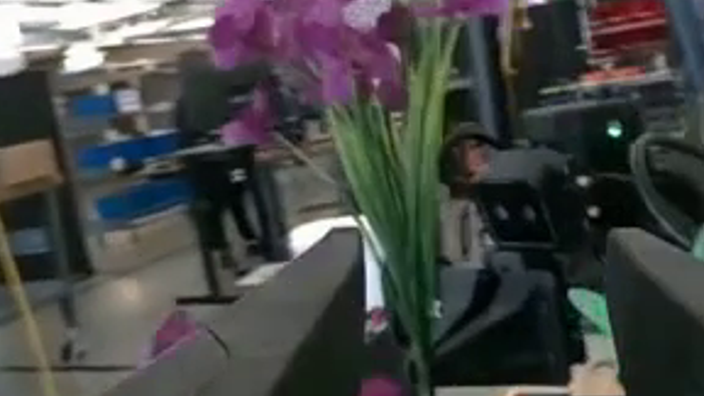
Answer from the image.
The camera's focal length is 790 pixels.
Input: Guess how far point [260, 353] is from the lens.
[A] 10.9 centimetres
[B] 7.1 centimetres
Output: [B]
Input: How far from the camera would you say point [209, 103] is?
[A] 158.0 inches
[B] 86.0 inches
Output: [A]
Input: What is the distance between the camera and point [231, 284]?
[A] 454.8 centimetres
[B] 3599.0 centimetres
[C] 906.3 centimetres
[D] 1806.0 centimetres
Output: [A]
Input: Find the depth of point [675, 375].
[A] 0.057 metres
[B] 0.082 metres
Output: [B]
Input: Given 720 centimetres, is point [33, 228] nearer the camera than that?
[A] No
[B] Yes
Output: [B]
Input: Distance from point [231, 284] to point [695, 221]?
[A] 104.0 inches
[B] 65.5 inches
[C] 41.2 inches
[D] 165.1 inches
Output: [D]
